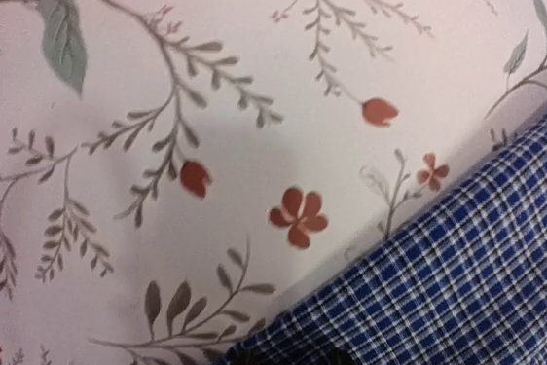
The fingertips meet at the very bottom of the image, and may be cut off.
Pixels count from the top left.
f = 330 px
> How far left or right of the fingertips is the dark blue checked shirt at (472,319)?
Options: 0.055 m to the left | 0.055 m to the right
0.055 m to the right
